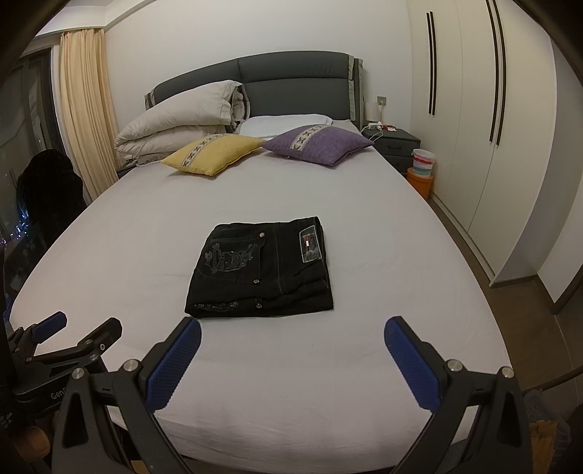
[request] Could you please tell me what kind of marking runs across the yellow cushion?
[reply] A pale patterned band
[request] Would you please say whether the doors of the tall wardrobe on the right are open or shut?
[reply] Shut
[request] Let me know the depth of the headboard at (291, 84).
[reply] The headboard at (291, 84) sits about 1.333 meters away.
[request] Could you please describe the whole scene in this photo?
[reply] A bedroom is seen with a large bed that has a dark padded headboard and a pale sheet, with cushions and bedding near the head and a dark garment lying in the middle. Tall, light-coloured wardrobes stand on the right, and a curtain hangs on the left. Black gripper jaws with blue pads are visible at the bottom of the view.
